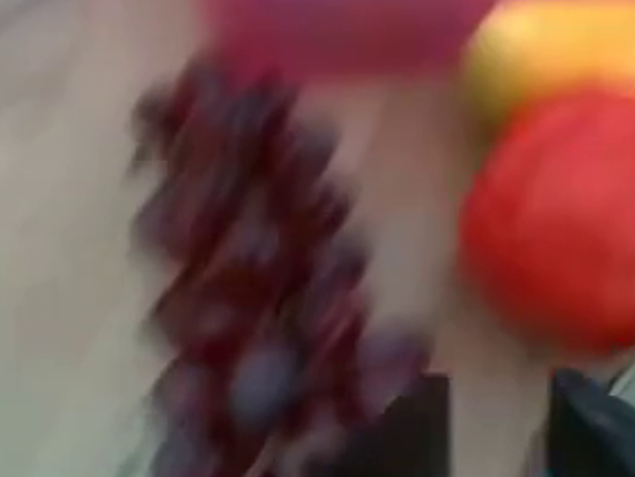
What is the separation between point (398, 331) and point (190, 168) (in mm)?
75

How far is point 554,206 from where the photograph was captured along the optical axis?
173 millimetres

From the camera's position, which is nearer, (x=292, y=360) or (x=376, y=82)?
(x=292, y=360)

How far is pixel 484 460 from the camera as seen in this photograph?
19.6 cm

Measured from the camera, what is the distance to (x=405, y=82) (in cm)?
26.5

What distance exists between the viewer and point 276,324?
168mm

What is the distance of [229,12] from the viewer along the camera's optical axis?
22.5cm

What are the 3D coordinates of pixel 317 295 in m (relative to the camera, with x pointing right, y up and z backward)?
(0.001, -0.014, -0.178)

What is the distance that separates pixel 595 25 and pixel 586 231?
0.08 metres

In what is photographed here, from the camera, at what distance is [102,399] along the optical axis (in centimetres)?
19.8

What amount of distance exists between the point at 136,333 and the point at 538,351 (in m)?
0.12

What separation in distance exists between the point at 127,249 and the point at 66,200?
0.080 ft

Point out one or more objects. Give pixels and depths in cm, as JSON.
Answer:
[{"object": "grapes", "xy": [254, 326], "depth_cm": 16.7}]

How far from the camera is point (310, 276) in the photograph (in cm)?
18.1

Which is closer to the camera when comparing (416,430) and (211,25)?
(416,430)

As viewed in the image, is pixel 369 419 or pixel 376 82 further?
pixel 376 82

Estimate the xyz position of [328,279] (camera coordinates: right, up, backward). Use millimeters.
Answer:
(3, -10, -183)

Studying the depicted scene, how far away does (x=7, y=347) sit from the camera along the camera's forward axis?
203 mm
